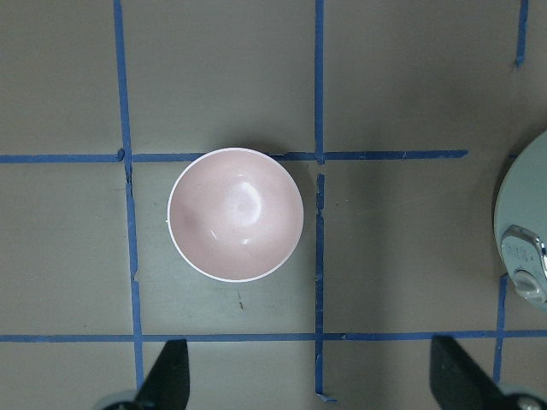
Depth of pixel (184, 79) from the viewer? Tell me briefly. The depth is 0.483 meters.
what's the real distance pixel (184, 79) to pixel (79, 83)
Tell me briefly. Best guess: 0.129 meters.
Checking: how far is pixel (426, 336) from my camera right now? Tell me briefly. Approximately 0.526 meters.
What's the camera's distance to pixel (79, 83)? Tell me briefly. Close to 0.483 meters.
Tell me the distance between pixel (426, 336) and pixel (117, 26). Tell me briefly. They're about 0.555 meters apart.
